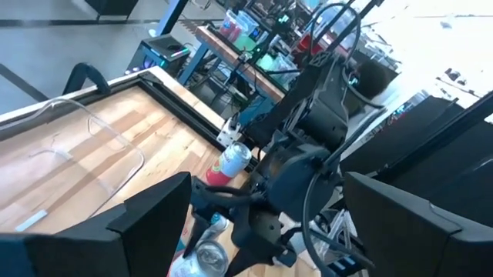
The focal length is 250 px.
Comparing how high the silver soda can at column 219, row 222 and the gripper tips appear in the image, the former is lower.
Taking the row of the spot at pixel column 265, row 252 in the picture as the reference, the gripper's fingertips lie above it.
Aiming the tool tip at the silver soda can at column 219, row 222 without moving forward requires 2.1 in to the left and 7.5 in down.
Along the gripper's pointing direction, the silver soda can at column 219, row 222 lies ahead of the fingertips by 8.5 in.
